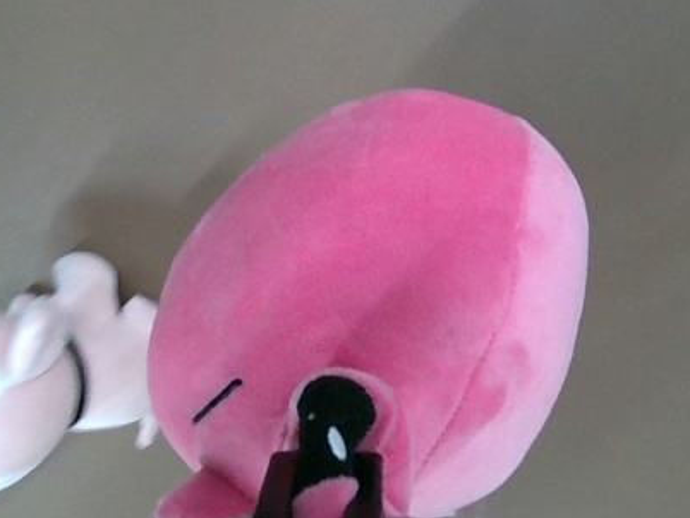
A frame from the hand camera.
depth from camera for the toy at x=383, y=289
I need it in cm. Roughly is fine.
roughly 19 centimeters
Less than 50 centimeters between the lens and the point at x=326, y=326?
yes
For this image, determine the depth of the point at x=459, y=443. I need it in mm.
roughly 190 millimeters
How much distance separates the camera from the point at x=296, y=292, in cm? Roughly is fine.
roughly 19 centimeters
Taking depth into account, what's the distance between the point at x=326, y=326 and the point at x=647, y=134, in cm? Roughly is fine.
roughly 32 centimeters
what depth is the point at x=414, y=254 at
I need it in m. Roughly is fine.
roughly 0.19 meters
